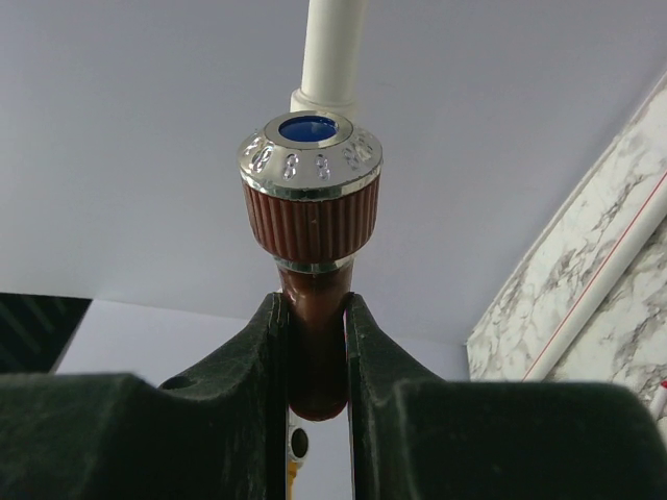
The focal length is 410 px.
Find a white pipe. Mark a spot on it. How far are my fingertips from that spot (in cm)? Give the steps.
Where the fingertips would meet: pixel (320, 306), depth ≈ 14.9 cm
White pipe: pixel (335, 28), depth ≈ 17.2 cm
Ahead = object depth - fingertip depth = 17.2 - 14.9 = 2.3 cm
Right of the fingertips ≈ 0.5 cm
Down from the fingertips ≈ -11.5 cm
Total distance = sqrt(ahead^2 + right^2 + down^2) = sqrt(2.3^2 + 0.5^2 + (-11.5)^2) = 11.7 cm
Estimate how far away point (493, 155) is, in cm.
60.2
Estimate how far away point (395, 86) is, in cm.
53.3
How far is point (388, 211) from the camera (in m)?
0.71
